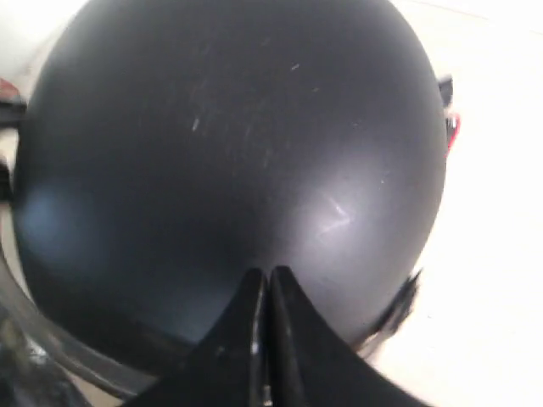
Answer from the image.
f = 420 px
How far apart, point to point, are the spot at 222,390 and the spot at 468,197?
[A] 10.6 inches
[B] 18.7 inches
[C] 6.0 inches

B

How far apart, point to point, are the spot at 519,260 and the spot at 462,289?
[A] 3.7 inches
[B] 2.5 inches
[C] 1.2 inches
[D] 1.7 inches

B

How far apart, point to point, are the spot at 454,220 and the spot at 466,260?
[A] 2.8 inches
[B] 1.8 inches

B

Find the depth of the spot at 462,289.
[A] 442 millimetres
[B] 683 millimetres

A

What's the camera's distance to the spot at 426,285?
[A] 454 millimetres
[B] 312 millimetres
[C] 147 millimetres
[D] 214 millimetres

A

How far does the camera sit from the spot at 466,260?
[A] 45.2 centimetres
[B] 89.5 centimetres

A

